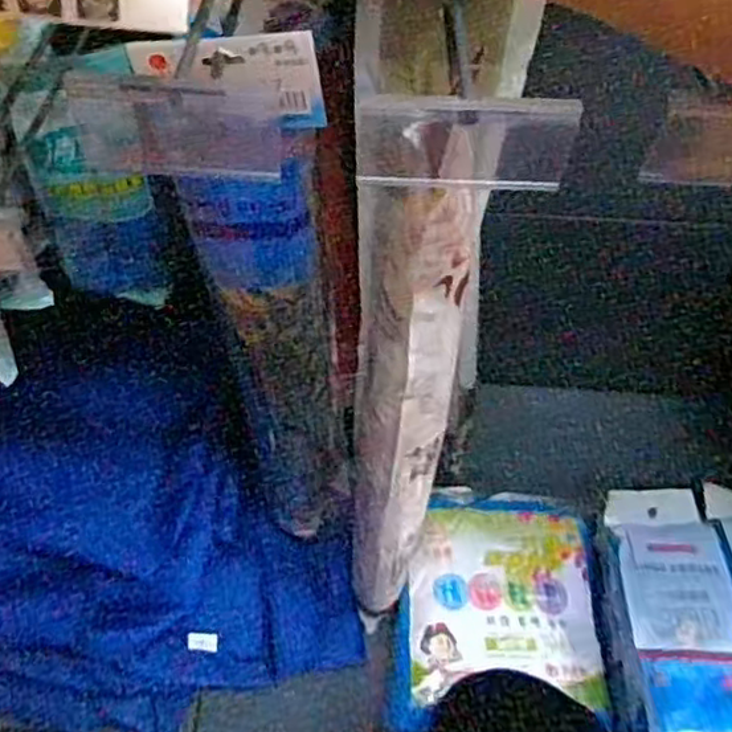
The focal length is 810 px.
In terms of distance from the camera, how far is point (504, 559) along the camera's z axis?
78.4 cm

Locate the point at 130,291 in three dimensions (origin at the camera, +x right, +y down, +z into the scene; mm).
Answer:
(-192, -63, 647)

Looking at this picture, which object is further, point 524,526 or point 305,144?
point 524,526

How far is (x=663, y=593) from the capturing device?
0.72 meters

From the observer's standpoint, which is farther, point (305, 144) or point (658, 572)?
point (658, 572)

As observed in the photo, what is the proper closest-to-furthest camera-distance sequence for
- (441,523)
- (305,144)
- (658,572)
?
(305,144) < (658,572) < (441,523)

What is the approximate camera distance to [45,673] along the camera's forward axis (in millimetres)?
750

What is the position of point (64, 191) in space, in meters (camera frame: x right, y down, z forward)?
(-0.215, -0.125, 0.553)

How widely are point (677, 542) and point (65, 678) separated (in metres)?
0.54

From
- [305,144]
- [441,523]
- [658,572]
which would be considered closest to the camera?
[305,144]

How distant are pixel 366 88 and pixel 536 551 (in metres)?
0.50

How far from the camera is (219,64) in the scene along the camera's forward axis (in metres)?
0.38

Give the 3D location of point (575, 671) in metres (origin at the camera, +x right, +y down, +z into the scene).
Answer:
(0.173, 0.248, 0.745)

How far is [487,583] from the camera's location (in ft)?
2.54

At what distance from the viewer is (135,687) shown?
753mm

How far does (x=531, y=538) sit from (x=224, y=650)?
297mm

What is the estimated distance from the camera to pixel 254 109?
1.323 feet

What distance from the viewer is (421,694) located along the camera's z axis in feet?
2.40

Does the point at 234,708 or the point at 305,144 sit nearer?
the point at 305,144

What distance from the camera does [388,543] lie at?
68.2 centimetres

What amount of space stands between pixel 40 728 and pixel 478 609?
15.47 inches

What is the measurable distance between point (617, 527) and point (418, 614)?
19.1 centimetres

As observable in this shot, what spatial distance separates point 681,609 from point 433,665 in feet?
0.68
